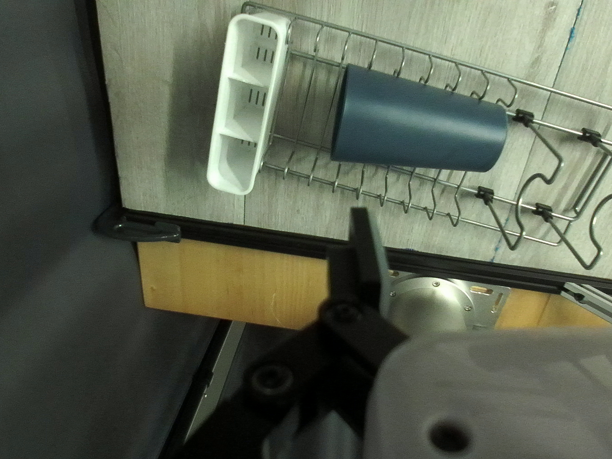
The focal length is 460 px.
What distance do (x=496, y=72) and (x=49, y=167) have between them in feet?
1.48

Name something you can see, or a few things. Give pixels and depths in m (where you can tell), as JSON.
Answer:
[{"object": "wire rack", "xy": [590, 135]}, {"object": "cup", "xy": [423, 119], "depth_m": 0.396}, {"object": "white caddy", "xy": [277, 77], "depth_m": 0.397}]

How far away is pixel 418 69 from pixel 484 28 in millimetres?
69

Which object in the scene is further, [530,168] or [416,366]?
[530,168]

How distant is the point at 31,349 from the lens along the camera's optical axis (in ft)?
1.47

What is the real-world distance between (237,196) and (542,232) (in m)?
0.36

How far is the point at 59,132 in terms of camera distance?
480 mm

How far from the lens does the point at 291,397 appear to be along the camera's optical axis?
0.09m

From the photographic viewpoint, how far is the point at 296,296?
2.024 feet

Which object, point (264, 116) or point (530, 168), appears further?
point (530, 168)

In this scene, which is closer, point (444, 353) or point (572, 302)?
point (444, 353)

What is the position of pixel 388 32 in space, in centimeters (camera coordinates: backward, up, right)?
(-44.2, 19.1, 8.0)

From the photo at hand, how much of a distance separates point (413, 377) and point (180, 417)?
718mm

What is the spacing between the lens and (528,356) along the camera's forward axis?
2.95 inches

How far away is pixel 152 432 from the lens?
644 mm

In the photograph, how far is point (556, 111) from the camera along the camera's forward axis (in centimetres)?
45.4

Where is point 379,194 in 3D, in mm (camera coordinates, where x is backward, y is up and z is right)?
(-520, 39, 84)

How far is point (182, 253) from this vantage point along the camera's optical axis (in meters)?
0.61
